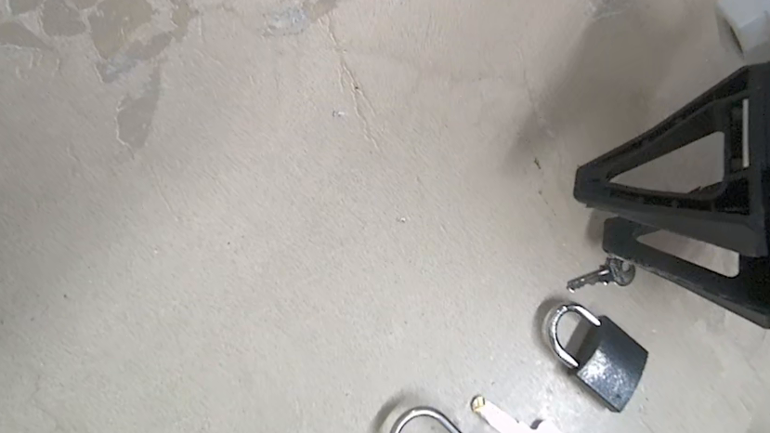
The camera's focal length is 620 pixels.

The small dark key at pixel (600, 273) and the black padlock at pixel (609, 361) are 1.6 inches apart.
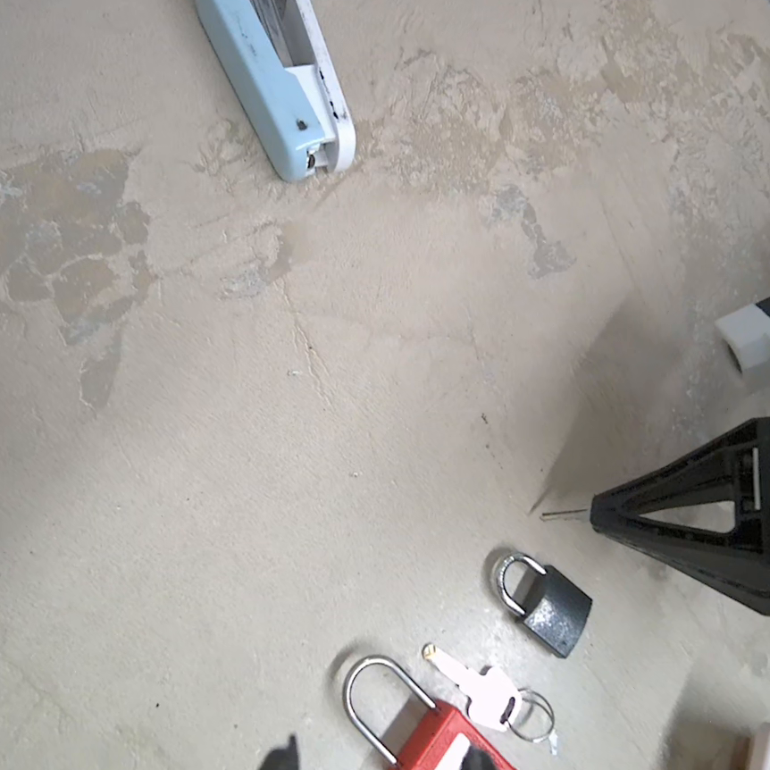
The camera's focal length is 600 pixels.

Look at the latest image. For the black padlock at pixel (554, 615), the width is 1.2 inches.
